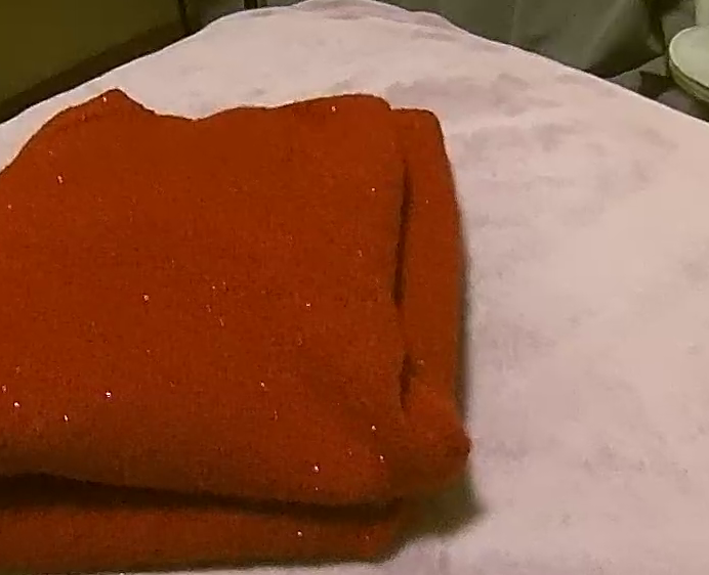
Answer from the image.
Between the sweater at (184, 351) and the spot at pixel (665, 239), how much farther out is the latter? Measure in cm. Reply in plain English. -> 15.6 cm.
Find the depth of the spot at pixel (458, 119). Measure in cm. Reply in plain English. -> I'd say 53.2 cm.
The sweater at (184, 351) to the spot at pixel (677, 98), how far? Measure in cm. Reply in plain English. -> Just about 119.7 cm.
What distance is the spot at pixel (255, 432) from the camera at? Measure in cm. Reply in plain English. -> About 25.5 cm from the camera.
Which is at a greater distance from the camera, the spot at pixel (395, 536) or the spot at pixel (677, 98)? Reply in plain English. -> The spot at pixel (677, 98), it's more distant.
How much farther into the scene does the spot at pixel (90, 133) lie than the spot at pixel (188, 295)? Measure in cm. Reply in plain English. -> Around 14.0 cm deeper.
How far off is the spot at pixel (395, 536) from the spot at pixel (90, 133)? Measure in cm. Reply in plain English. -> roughly 28.8 cm
